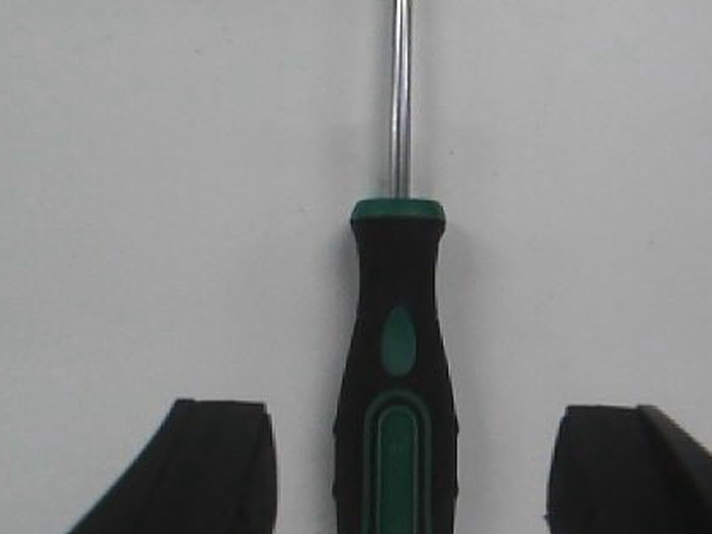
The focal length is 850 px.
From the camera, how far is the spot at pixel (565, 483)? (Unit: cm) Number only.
10.4

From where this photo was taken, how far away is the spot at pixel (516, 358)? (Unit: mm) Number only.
236

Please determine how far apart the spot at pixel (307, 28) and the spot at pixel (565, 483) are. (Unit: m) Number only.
0.172

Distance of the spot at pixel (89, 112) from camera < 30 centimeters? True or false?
true

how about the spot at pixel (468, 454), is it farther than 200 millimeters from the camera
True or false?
true

